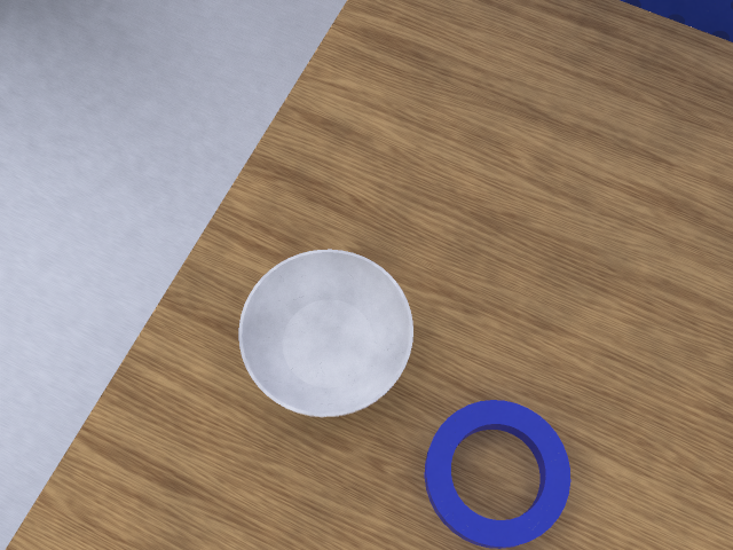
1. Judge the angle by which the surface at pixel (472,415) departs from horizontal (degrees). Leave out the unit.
0
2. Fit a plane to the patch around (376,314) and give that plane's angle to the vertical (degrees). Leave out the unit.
57
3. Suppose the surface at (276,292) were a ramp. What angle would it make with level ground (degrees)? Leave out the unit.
48
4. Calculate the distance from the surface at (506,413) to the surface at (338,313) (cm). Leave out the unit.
17
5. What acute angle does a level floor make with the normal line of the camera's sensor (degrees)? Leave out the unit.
68
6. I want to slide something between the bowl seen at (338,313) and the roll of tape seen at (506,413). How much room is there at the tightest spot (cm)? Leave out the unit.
5
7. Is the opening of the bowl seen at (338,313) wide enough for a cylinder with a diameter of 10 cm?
Yes
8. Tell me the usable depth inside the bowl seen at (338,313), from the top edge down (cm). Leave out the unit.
4
